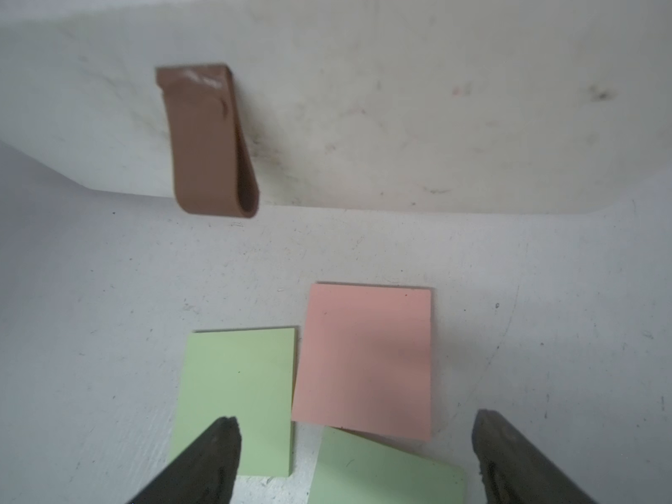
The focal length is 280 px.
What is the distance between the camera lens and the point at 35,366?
7.91 inches

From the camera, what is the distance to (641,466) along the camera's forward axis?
132mm

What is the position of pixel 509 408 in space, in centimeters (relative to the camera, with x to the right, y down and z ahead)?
(9.1, 7.7, 14.7)

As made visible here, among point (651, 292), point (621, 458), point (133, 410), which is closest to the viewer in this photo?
point (621, 458)

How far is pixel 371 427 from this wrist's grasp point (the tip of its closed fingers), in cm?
7.1

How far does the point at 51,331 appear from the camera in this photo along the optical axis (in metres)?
0.209

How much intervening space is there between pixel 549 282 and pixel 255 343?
180 millimetres

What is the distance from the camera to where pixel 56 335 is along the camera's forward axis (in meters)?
0.207

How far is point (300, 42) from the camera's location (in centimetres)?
7.4

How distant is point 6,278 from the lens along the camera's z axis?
0.764 ft

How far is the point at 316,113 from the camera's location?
0.096 m

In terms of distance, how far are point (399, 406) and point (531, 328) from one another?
85 millimetres

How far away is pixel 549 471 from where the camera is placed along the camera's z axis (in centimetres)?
6.4

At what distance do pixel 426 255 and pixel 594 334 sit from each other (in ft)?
0.312

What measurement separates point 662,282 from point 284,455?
0.751ft

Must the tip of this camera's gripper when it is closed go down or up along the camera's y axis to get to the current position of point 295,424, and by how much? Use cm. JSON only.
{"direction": "down", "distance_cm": 3.9}

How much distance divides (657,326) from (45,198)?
45.8 centimetres

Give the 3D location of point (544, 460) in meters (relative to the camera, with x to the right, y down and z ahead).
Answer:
(0.051, 0.048, 0.068)

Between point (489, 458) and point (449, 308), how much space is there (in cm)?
9.7

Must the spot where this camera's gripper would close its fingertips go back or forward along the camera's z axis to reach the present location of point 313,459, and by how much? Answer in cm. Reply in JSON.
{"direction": "forward", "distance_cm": 5.9}

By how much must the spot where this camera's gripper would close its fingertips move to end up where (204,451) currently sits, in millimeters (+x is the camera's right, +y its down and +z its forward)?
(-38, -6, -22)

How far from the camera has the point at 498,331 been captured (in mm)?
161

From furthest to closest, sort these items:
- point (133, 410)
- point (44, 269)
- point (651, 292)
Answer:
1. point (44, 269)
2. point (133, 410)
3. point (651, 292)

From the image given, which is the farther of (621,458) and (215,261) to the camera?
(215,261)

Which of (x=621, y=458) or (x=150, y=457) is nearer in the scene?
(x=621, y=458)

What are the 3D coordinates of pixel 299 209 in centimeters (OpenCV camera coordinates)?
(-2.7, -2.9, 20.7)

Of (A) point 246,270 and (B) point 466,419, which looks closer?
(B) point 466,419
